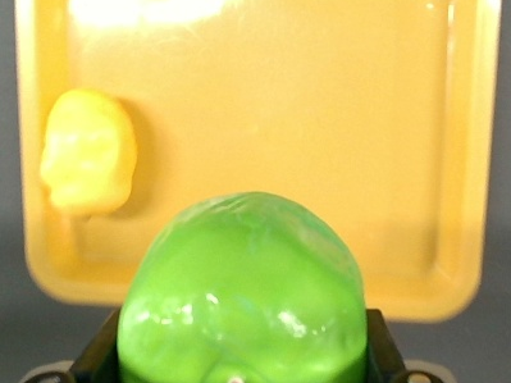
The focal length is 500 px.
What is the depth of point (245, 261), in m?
0.13
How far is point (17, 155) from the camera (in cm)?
38.4
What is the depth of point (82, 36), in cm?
37.0
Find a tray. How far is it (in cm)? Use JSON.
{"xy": [310, 69], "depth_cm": 36.3}
